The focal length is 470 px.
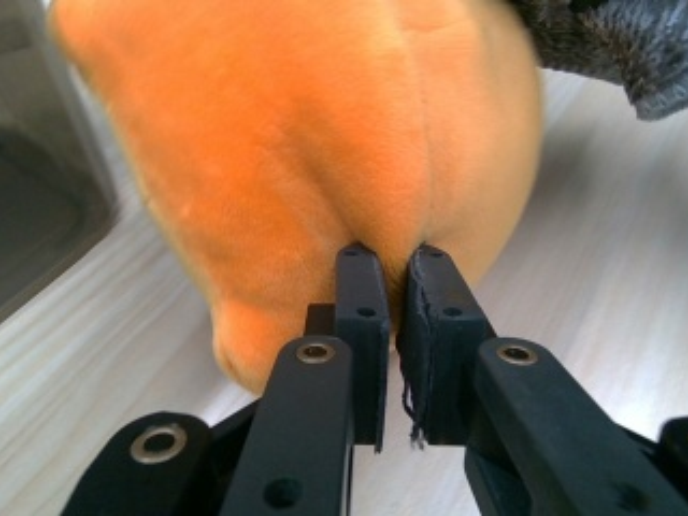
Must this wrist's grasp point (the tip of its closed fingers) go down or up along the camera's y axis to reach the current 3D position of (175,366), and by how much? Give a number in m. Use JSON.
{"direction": "down", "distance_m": 0.031}

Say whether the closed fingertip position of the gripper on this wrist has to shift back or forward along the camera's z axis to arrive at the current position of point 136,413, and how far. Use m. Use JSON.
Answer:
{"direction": "forward", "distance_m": 0.042}

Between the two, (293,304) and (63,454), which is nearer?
(293,304)

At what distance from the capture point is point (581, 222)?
20.3 centimetres

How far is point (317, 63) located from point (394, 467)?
0.12m

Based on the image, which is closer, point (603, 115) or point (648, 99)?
point (648, 99)

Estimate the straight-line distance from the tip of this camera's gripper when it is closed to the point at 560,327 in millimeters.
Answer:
93

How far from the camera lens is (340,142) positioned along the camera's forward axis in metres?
0.11

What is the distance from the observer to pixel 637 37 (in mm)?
118

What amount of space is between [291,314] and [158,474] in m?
0.06

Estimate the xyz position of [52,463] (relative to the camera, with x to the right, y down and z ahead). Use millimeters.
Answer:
(-91, 64, 147)

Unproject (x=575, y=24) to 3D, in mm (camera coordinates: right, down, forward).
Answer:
(69, -69, 137)

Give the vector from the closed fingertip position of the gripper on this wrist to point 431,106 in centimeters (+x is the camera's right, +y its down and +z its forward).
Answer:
(1.0, -4.5, 0.0)

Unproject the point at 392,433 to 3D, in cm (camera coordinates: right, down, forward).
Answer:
(1.5, 5.6, 14.8)

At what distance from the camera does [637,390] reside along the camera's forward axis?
6.19 inches

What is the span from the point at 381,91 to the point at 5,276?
168mm

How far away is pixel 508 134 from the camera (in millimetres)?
129

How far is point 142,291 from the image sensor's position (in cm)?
18.5

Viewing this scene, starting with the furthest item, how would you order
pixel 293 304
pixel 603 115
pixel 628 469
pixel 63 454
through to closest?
pixel 603 115 > pixel 63 454 > pixel 293 304 > pixel 628 469

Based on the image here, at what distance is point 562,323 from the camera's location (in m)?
0.17

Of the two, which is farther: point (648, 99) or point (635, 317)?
point (635, 317)

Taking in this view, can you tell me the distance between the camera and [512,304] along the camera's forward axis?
0.18 metres

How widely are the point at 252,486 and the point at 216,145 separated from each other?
0.07 metres

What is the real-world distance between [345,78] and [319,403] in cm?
7.9

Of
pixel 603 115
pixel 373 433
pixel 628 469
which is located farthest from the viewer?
pixel 603 115

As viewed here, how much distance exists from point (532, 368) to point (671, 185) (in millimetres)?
203

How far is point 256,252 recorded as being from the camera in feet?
0.33
